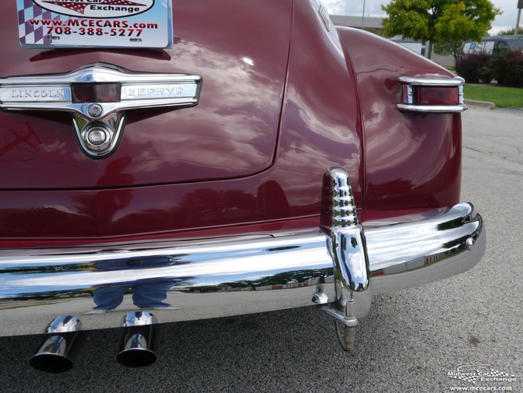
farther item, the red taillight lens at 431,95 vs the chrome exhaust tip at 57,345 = the red taillight lens
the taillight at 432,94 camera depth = 1.7 meters
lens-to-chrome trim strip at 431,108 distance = 1.7 meters
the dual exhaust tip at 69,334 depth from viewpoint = 1.4 meters
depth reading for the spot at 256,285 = 1.4 meters
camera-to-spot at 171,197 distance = 1.5 meters
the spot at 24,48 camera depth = 1.5 meters
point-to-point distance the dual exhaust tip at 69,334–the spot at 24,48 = 0.6 meters
